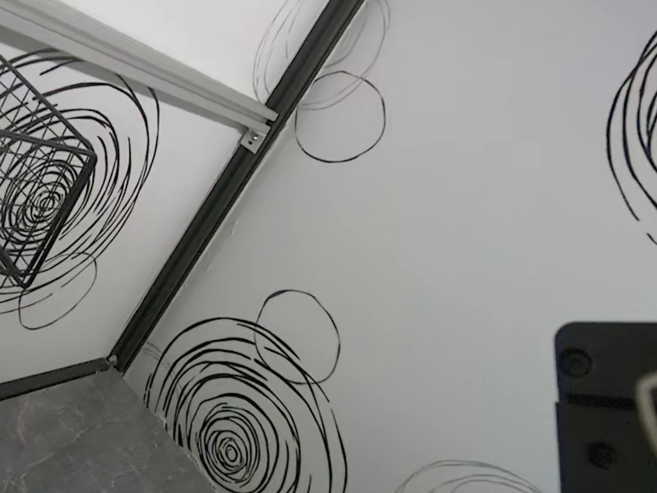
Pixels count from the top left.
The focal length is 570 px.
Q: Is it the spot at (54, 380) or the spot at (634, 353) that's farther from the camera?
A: The spot at (54, 380).
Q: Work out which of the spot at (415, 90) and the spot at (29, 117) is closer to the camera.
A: The spot at (29, 117).
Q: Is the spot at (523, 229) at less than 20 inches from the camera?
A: No.
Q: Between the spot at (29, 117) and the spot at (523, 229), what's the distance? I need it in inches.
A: Approximately 21.7 inches.
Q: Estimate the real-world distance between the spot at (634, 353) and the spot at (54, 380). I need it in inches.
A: Approximately 27.8 inches.
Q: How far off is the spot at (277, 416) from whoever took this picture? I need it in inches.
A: Approximately 32.4 inches.
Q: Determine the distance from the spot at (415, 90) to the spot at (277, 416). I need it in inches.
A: Approximately 17.3 inches.
